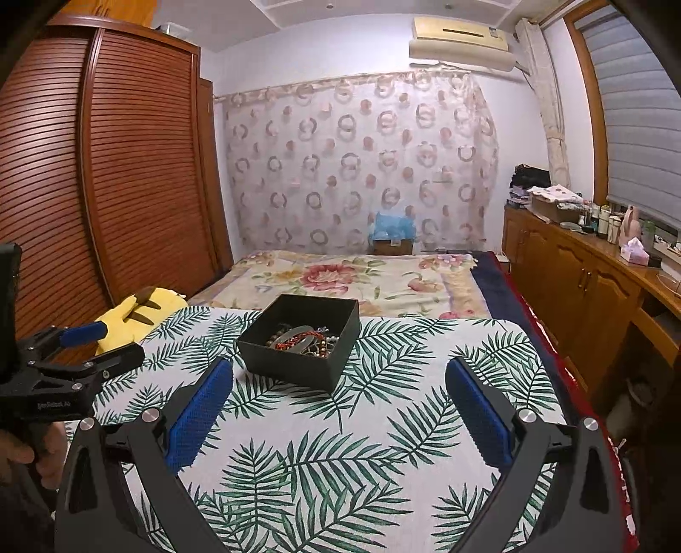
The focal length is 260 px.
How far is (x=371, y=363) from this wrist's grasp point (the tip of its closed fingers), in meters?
0.22

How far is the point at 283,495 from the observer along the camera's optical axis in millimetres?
178

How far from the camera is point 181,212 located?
109.0 centimetres

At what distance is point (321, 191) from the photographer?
6.781 ft

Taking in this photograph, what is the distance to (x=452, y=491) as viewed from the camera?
0.16m

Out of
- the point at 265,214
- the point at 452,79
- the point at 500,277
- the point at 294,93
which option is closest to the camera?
the point at 500,277

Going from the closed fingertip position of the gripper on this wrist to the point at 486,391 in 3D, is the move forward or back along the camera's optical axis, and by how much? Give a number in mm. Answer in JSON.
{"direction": "back", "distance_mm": 49}

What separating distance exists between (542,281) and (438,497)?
1689 millimetres

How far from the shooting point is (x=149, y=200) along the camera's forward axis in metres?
0.87

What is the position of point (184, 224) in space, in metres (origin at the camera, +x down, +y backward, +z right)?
(-0.313, -1.121, -0.769)

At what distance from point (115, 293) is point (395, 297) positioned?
3.698 ft

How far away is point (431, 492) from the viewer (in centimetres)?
16.8

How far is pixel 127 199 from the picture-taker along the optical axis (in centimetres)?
74.6

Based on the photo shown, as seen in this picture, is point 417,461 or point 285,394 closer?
point 417,461

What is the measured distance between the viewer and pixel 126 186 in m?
0.73

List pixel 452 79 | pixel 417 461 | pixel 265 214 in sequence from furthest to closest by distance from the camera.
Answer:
pixel 265 214
pixel 452 79
pixel 417 461

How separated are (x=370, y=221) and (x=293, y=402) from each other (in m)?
1.98

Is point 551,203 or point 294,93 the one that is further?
point 294,93

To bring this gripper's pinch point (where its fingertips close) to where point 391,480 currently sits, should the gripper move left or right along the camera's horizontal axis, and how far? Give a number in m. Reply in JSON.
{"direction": "right", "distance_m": 0.046}

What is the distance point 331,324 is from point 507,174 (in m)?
2.16

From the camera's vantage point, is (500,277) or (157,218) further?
(500,277)

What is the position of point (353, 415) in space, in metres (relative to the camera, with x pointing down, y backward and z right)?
(0.140, -0.262, 0.016)

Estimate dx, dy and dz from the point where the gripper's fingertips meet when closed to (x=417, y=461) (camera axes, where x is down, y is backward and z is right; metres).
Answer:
(0.129, -0.071, 0.073)

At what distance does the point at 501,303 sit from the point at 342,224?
4.973 ft

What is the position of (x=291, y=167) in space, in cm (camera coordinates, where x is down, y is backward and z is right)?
(-99.7, -201.0, -39.6)

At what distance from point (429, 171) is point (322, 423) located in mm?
2053

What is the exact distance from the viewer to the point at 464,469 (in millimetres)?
181
